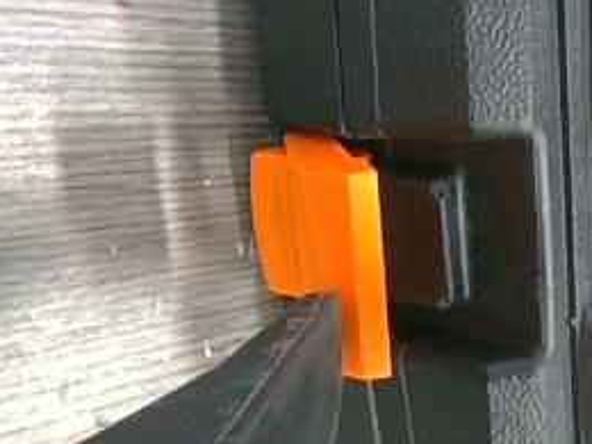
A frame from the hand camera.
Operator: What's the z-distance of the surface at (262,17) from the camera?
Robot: 181 millimetres
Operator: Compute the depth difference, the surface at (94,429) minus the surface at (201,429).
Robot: 87 millimetres
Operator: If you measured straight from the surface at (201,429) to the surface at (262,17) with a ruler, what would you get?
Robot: 108 millimetres
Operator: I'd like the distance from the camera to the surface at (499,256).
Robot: 162 millimetres
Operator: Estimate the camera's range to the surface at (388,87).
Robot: 158 millimetres
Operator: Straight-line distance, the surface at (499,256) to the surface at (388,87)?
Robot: 37 millimetres
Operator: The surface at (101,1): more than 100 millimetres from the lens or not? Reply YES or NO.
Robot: YES
